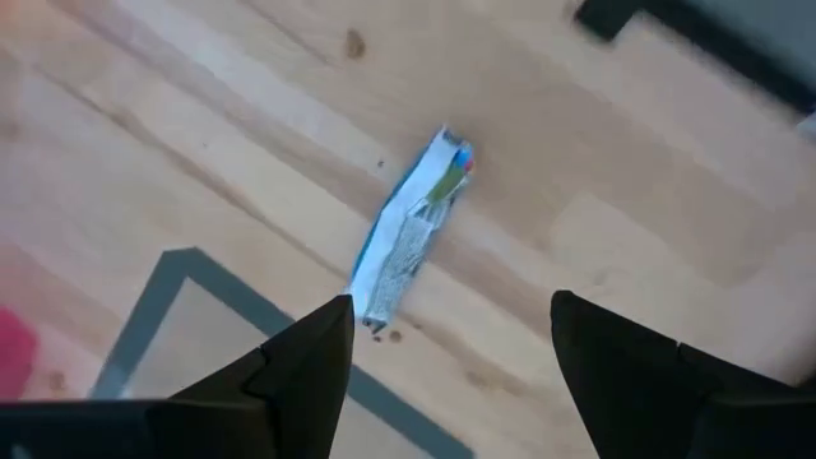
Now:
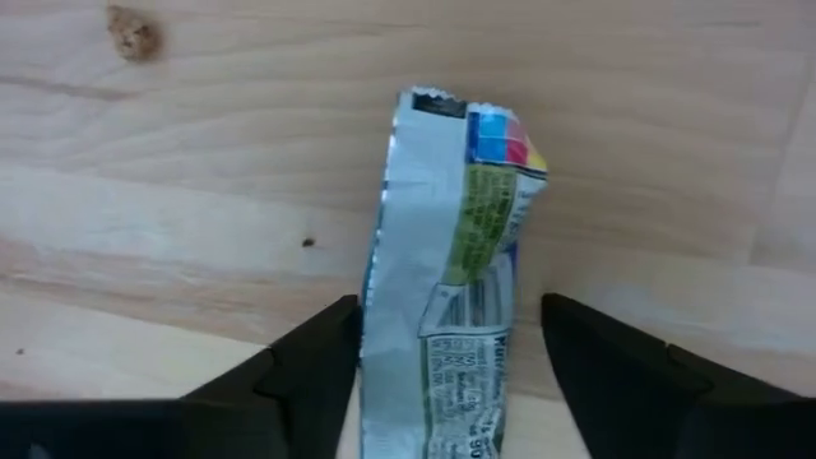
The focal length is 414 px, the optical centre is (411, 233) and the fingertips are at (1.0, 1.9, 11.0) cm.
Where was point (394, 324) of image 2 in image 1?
[401, 209]
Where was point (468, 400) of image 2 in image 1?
[411, 247]
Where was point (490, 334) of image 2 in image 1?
[430, 227]
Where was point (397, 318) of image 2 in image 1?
[401, 205]
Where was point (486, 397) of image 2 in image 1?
[418, 249]
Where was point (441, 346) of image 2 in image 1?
[411, 222]
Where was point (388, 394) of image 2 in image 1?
[385, 234]
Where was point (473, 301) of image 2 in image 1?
[430, 211]
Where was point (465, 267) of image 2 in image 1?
[433, 196]
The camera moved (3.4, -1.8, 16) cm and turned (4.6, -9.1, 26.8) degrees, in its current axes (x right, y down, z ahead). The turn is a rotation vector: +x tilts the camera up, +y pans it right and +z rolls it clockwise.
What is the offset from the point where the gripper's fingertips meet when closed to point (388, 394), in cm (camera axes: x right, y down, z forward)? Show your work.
Same point in image 1: (385, 234)
Lens distortion: small
With the camera's turn undone = (385, 234) rotated by (-4.6, 9.1, -26.8) degrees = (460, 263)
Shift in y = 263 − 394 = -131 px
Pixels from centre = 263 − 233 = 30 px
Depth = (focal length × move down − pixels from centre × move ahead) ÷ shift = (414 × (-1.8) − 30 × 16) ÷ (-131) = (-745.2 − 480) ÷ (-131) = -1225.2 ÷ (-131) = 9.4 cm
Right of the camera = (x − centre x) × depth ÷ focal length = (388 − 411) × 9.4 ÷ 414 = -0.5 cm
Down from the camera = (y − centre y) × depth ÷ focal length = (394 − 233) × 9.4 ÷ 414 = 3.7 cm
From the fingertips = (right, down, depth) − fingertips = (-0.5, 3.7, 9.4) − (1.0, 1.9, 11.0) = (-1.5, 1.8, -1.6) cm
Is that point where the fingertips would close? maybe
